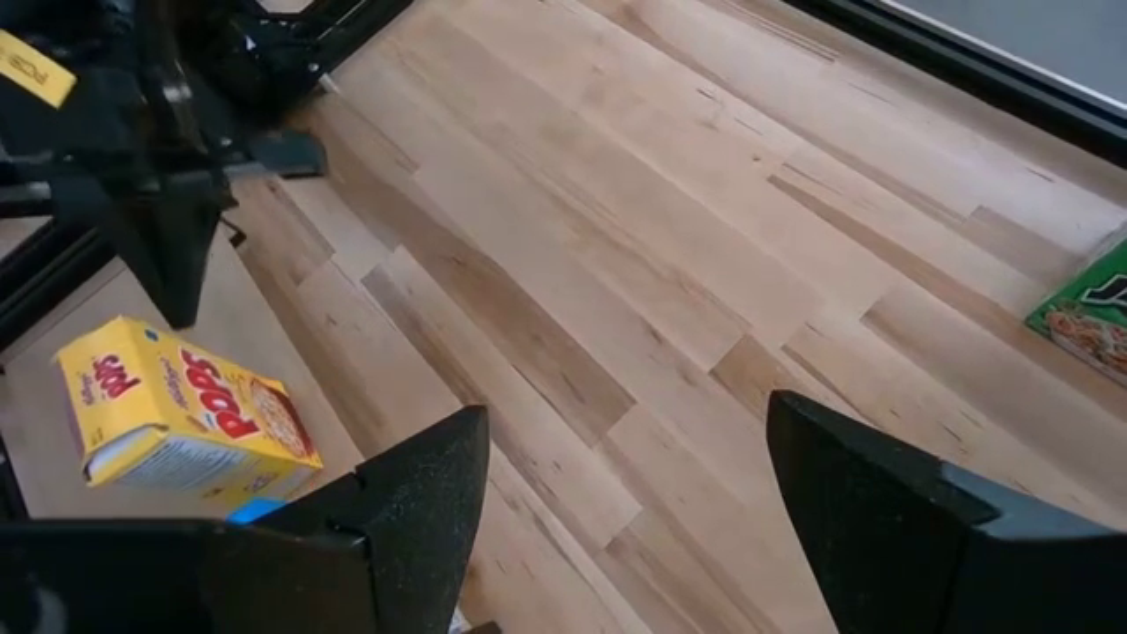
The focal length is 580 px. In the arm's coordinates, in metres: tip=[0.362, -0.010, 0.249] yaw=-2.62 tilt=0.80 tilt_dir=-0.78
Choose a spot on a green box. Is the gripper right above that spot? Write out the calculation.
Green box: pixel (1089, 309)
Spot straight below the gripper: (709, 518)
Error right in the image ~ 0.206 m
Error up in the image ~ 0.097 m
Image right, in the arm's axes = (cos(yaw), sin(yaw)) = (cos(-2.62), sin(-2.62)) = (-0.867, -0.498)
Image up, in the arm's axes = (-sin(yaw), cos(yaw)) = (0.498, -0.867)
Move = error right * image right + error up * image up = 0.206 * (-0.867, -0.498) + 0.097 * (0.498, -0.867) = (-0.130, -0.187) m
Goal = tip + move = (0.362, -0.010) + (-0.130, -0.187) = (0.232, -0.197) m
Distance to move = sqrt((-0.130)**2 + (-0.187)**2) = 0.228 m
Lined up (within 0.02 m)? 0.228 >= 0.02, so no
